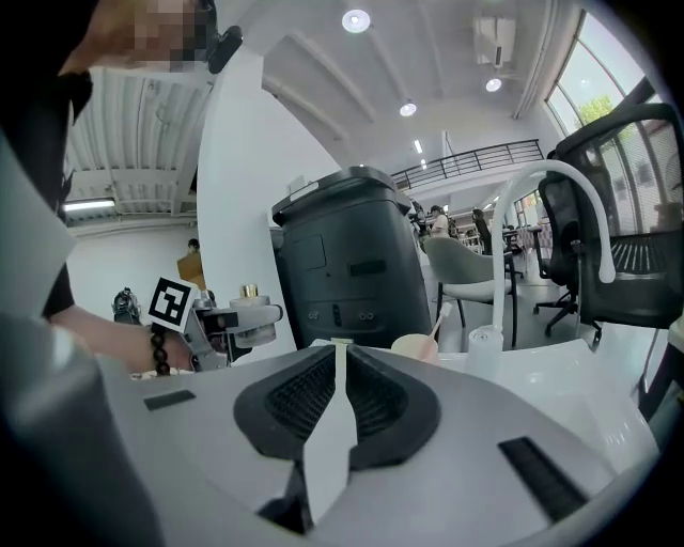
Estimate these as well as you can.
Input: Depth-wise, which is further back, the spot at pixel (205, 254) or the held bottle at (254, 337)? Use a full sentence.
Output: Between the spot at pixel (205, 254) and the held bottle at (254, 337), the more distant from the lens is the spot at pixel (205, 254).
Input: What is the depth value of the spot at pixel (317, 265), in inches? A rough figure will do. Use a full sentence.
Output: Relative to the camera, the spot at pixel (317, 265) sits at a depth of 23 inches.
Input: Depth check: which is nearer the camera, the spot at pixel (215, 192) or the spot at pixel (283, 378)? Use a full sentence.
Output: Between the spot at pixel (215, 192) and the spot at pixel (283, 378), the one closer to the camera is the spot at pixel (283, 378).
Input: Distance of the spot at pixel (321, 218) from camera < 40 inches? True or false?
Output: true
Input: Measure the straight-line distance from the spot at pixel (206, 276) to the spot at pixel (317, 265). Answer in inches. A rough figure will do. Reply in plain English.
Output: Straight-line distance, the spot at pixel (206, 276) to the spot at pixel (317, 265): 18 inches.
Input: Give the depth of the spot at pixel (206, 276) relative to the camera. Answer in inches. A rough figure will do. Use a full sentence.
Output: The depth at the spot at pixel (206, 276) is 21 inches.
